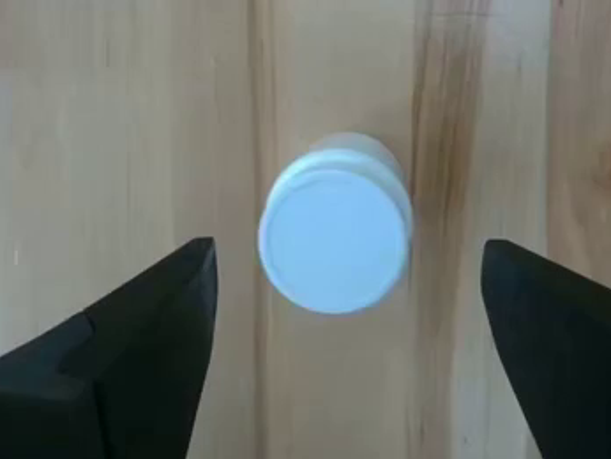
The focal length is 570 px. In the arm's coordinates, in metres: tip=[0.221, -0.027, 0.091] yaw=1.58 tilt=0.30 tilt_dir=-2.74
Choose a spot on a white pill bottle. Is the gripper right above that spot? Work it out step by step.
White pill bottle: pixel (334, 233)
Spot straight below the gripper: (356, 236)
Gap right in the picture ≈ -0.005 m
Gap up in the picture ≈ 0.001 m
Picture right, in the arm's axes = (cos(yaw), sin(yaw)) = (cos(1.58), sin(1.58)) = (-0.009, 1.000)
Picture up, in the arm's axes = (-sin(yaw), cos(yaw)) = (-1.000, -0.009)
Move = gap right × picture right + gap up × picture up = -0.005 × (-0.009, 1.000) + 0.001 × (-1.000, -0.009) = (-0.001, -0.005) m
Target = tip + move = (0.221, -0.027) + (-0.001, -0.005) = (0.220, -0.032) m
Distance to move = √((-0.001)² + (-0.005)²) = 0.005 m
Lined up (within 0.02 m)? 0.005 < 0.02, so yes
